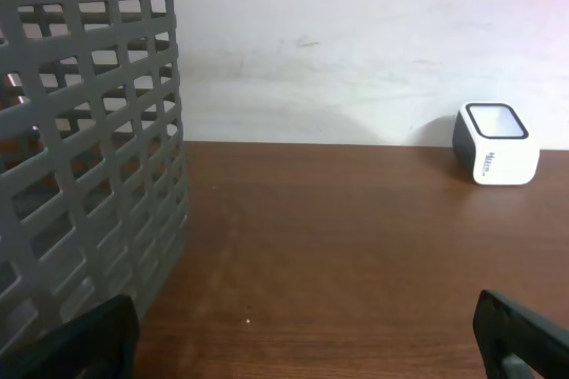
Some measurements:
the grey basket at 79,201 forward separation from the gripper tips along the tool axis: 8.8 cm.
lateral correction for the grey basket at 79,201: Left.
